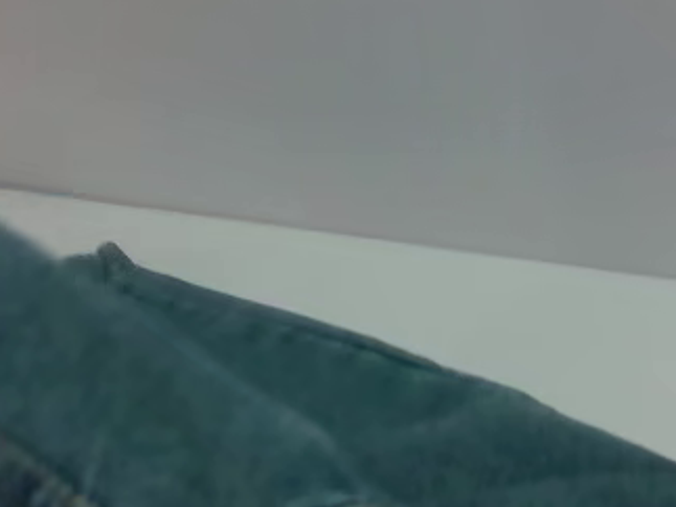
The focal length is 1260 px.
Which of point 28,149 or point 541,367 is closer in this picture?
point 541,367

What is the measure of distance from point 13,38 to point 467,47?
30.8cm

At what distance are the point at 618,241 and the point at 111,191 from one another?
0.315m

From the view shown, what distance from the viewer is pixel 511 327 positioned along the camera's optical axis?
0.461m

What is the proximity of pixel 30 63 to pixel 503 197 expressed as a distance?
12.06 inches

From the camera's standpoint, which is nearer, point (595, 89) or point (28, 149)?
point (595, 89)

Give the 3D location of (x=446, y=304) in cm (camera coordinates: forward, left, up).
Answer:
(49.2, -4.2, -2.0)

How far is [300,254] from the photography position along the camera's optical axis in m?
0.573

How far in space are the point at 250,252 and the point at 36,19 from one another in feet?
0.607

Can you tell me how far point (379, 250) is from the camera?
559 mm

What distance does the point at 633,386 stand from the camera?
40.4 centimetres

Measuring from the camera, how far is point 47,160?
72.4 cm

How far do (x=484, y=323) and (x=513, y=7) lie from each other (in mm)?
117

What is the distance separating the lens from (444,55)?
0.495 m

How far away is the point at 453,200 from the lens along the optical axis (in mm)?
528

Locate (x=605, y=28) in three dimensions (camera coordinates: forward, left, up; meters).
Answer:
(0.442, -0.094, 0.079)

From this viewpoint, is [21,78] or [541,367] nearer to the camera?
[541,367]

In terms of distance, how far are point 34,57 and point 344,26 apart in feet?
0.762

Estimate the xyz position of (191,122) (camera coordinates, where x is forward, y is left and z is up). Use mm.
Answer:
(620, 70, 63)

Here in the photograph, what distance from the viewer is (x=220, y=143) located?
0.612 meters

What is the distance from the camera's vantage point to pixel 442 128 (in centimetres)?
51.3
